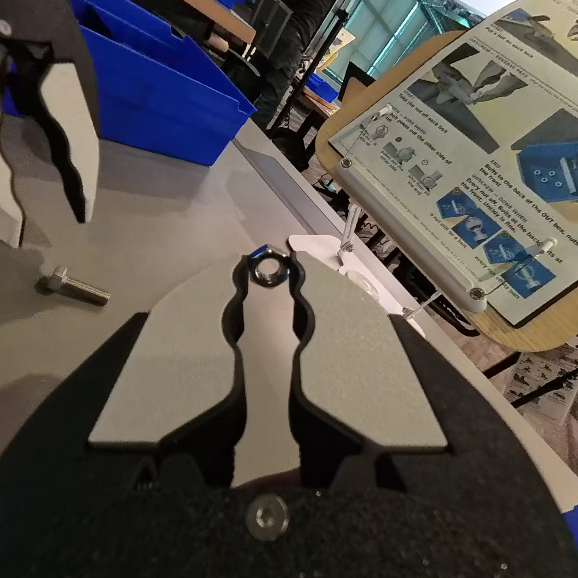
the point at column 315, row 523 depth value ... 2 inches
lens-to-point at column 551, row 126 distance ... 14 inches
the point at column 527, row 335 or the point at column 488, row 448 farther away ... The point at column 527, row 335
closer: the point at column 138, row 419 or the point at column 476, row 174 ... The point at column 138, row 419
